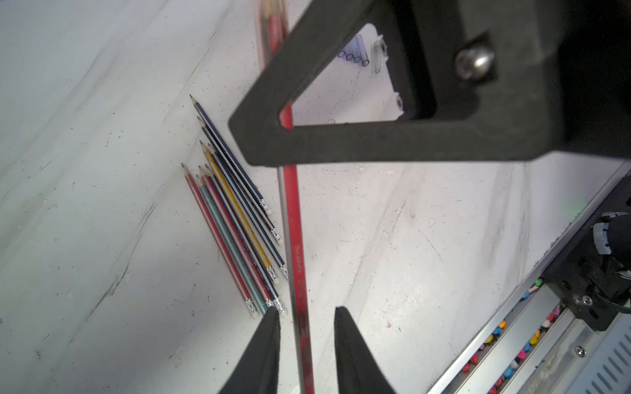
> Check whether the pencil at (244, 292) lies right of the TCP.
No.
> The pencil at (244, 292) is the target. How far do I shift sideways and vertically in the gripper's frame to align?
Go 6.9 cm to the left and 10.4 cm down.
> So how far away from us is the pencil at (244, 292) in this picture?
Roughly 23.4 cm from the viewpoint.
